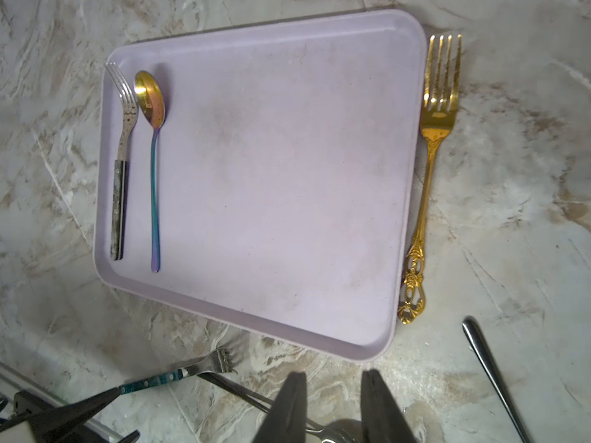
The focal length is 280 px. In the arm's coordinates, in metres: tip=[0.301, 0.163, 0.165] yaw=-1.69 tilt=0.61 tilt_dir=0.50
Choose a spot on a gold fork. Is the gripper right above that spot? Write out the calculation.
Gold fork: at (432, 167)
Going straight down, the gripper lands at: (402, 296)
Error right in the picture: about 0.023 m
Error up in the picture: about 0.096 m
Picture right, in the arm's axes = (cos(yaw), sin(yaw)) = (cos(-1.69), sin(-1.69)) = (-0.119, -0.993)
Picture up, in the arm's axes = (-sin(yaw), cos(yaw)) = (0.993, -0.119)
Move = error right * picture right + error up * picture up = 0.023 * (-0.119, -0.993) + 0.096 * (0.993, -0.119) = (0.093, -0.034) m
New position = tip + move = (0.301, 0.163) + (0.093, -0.034) = (0.394, 0.129) m
Length of the move = sqrt(0.093^2 + (-0.034)^2) = 0.099 m
Lined up (within 0.02 m)? 0.099 >= 0.02, so no
